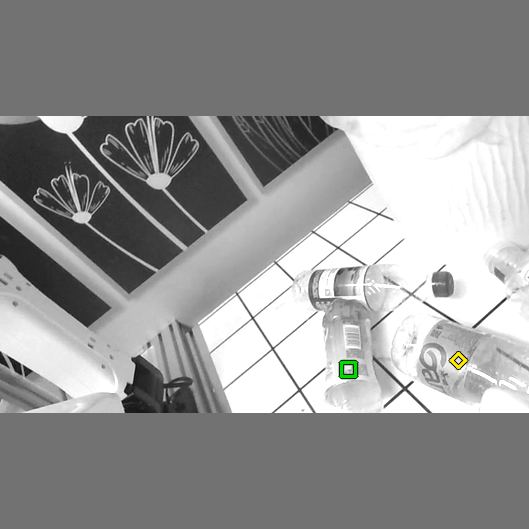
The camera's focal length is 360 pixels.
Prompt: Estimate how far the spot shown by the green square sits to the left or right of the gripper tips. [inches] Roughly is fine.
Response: right 2

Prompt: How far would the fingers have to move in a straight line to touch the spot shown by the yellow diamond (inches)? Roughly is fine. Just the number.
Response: 11

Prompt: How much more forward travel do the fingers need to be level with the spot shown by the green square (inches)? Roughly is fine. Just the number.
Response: 9

